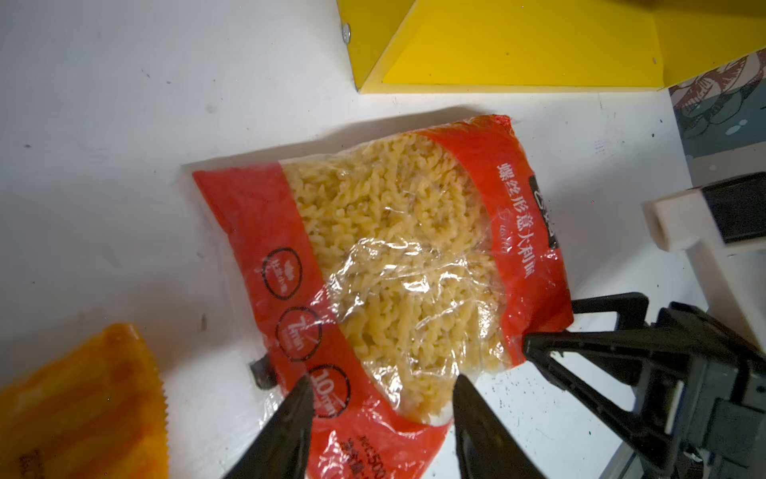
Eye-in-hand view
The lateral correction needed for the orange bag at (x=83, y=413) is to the left.
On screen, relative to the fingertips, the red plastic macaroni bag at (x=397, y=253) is higher.
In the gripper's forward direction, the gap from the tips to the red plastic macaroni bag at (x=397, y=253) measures 0.06 m.
